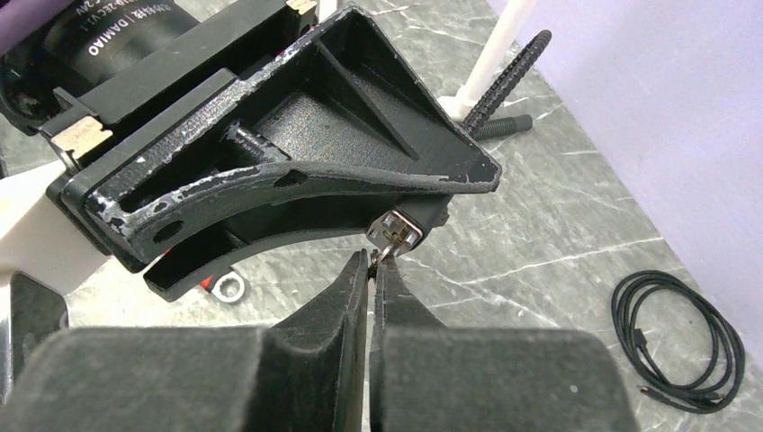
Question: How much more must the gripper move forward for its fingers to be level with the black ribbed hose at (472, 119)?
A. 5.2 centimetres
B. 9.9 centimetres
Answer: A.

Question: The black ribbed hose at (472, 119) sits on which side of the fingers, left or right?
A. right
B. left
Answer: A.

